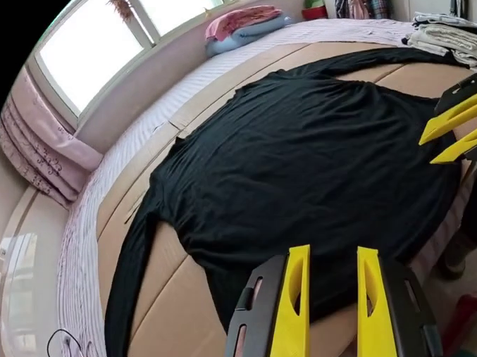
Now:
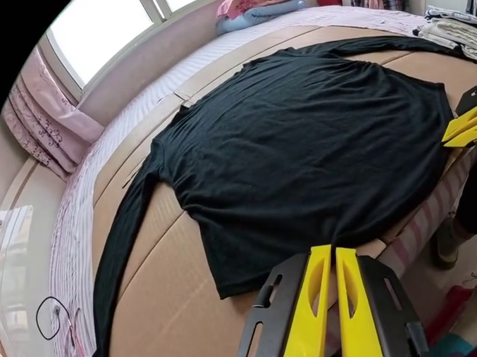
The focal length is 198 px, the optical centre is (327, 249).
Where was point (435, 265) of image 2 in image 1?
[443, 277]
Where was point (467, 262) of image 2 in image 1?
[475, 273]
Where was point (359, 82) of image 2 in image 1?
[355, 104]
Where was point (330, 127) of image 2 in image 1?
[329, 159]
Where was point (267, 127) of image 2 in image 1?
[264, 162]
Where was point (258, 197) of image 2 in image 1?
[262, 241]
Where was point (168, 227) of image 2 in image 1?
[173, 270]
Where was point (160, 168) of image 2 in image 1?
[160, 206]
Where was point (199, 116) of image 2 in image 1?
[195, 149]
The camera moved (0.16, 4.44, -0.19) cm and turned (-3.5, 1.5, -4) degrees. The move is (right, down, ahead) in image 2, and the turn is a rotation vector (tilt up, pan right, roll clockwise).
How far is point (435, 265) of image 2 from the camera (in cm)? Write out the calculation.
Match in image 1: (443, 277)
Lens distortion: too large to triangulate
Depth ≈ 97.3 cm
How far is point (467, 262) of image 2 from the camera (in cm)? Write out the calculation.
Match in image 1: (475, 273)
Lens distortion: too large to triangulate
Depth ≈ 94.5 cm
